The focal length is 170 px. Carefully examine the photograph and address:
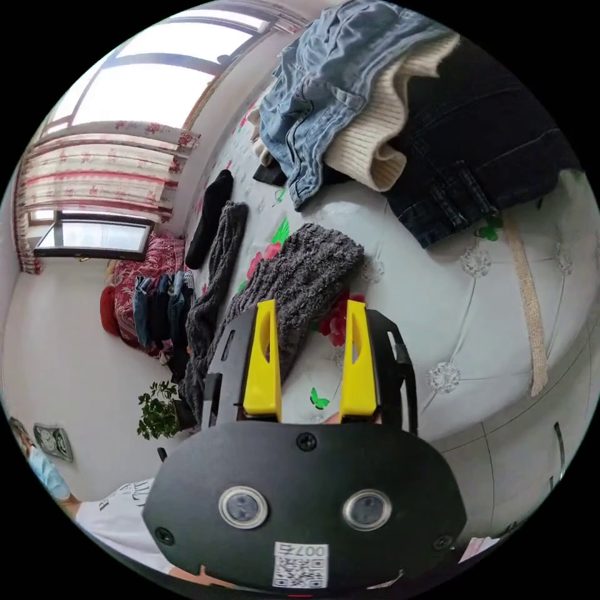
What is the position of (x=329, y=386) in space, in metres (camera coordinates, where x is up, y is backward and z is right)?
(-0.117, -0.239, 0.041)

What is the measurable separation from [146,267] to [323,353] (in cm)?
172.1

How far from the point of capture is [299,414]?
0.915 feet

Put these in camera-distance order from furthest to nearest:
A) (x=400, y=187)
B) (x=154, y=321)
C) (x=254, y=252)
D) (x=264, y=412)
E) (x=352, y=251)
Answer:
1. (x=154, y=321)
2. (x=254, y=252)
3. (x=352, y=251)
4. (x=400, y=187)
5. (x=264, y=412)

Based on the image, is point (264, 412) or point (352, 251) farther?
point (352, 251)

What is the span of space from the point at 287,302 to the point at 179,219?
1.933 metres

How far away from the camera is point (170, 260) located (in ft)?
4.359

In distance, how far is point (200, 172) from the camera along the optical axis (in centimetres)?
116.0

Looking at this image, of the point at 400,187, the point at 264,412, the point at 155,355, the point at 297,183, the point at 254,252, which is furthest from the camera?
the point at 155,355

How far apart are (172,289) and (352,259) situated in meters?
0.965

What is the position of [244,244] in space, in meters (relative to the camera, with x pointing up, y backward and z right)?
(0.169, -0.452, -0.157)

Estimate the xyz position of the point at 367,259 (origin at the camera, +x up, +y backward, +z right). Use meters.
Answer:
(0.057, -0.200, 0.080)

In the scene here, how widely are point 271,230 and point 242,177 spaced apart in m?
0.407

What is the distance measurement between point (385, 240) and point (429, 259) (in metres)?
0.056

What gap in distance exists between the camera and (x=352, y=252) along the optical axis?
0.192 meters

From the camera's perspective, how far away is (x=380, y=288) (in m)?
0.188

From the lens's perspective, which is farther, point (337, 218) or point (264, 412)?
point (337, 218)

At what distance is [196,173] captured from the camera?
114.1 cm

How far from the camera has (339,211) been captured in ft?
0.756

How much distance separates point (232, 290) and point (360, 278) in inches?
15.35

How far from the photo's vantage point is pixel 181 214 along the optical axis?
1.384 m

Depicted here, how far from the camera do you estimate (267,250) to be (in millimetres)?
363

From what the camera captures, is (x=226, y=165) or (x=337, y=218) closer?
(x=337, y=218)
